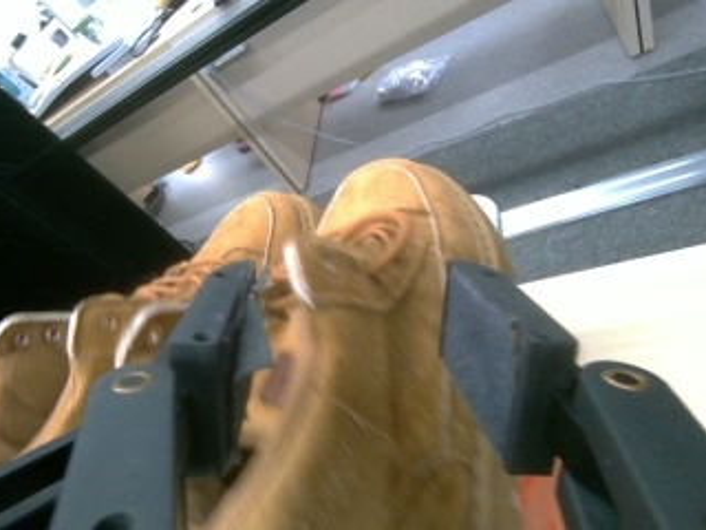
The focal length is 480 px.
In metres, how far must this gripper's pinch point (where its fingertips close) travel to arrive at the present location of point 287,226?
0.222

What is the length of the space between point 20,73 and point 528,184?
7.061 ft

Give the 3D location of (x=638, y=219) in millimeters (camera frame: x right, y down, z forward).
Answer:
(654, -104, 1165)

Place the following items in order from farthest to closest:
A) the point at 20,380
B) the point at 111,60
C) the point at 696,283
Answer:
the point at 111,60 > the point at 696,283 > the point at 20,380

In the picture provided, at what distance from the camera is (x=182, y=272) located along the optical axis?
0.969 ft

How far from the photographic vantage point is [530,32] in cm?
176.9

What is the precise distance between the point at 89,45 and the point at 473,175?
4.883 feet

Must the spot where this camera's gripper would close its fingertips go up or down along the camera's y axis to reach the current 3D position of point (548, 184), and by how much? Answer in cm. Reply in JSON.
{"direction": "up", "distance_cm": 22.4}

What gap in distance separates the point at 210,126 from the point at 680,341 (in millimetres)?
1678

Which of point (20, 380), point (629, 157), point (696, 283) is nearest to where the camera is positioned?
point (20, 380)

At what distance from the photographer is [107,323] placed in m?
0.193

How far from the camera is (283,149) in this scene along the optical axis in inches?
74.50

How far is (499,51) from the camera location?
180.1 cm

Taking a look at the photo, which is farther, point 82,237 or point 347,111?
point 347,111

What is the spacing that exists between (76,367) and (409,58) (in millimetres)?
2169

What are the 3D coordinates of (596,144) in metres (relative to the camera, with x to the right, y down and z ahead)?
(0.644, -0.320, 1.335)

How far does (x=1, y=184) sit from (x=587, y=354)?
1.417 metres

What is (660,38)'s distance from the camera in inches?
56.36

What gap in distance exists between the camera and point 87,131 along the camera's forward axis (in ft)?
3.664

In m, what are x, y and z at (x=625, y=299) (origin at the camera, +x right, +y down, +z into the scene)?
(0.219, 0.028, 0.409)

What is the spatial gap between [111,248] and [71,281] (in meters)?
0.153

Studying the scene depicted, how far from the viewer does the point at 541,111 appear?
59.54 inches

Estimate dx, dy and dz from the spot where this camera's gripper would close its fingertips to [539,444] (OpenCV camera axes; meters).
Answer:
(0.031, 0.022, -0.035)

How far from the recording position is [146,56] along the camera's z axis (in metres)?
1.528

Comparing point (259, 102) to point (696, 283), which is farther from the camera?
point (259, 102)

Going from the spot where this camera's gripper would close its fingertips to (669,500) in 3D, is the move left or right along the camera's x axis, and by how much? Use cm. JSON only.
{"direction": "right", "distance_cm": 3.4}

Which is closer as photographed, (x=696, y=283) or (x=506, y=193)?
(x=696, y=283)
